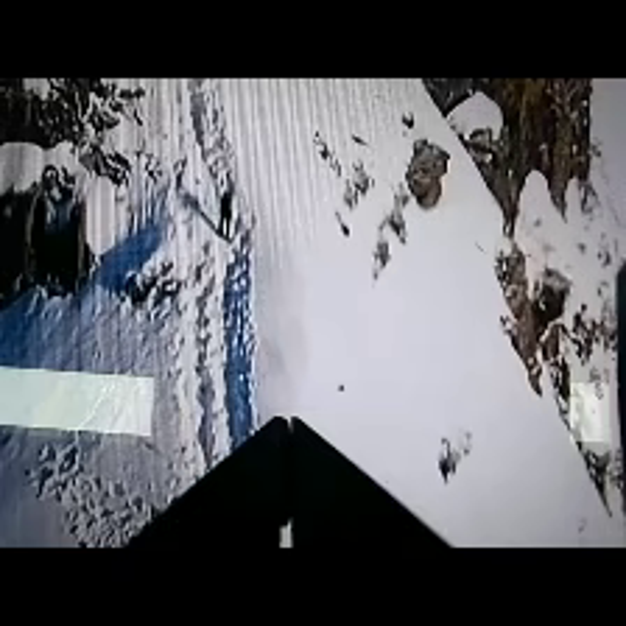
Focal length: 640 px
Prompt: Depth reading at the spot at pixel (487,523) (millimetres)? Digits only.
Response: 288

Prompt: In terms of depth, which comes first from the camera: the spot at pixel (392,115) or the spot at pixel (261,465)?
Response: spot at pixel (261,465)

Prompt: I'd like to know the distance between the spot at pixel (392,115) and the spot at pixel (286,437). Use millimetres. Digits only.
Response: 188

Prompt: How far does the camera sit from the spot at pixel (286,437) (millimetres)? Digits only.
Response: 151

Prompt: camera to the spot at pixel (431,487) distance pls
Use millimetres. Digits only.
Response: 286

